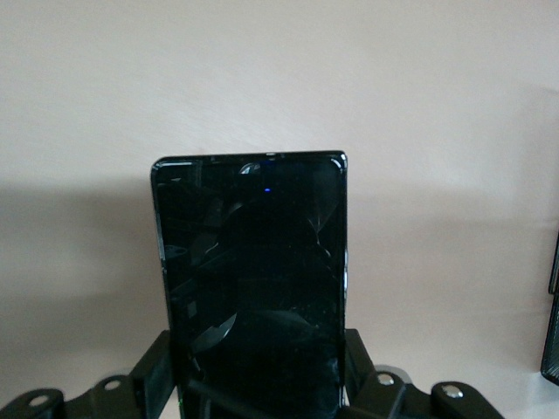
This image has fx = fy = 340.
(1) Work out how far point (92, 333) is from the camera's viewpoint. (in centimetres) Round it. Number only.
Solution: 23
(2) Which has the lower depth value, the long slab phone @ (253, 279) or point (62, 258)?
Solution: long slab phone @ (253, 279)
(3) How far away from the viewer does point (532, 274) sit (centimetres)? Round it. Number only.
Solution: 38
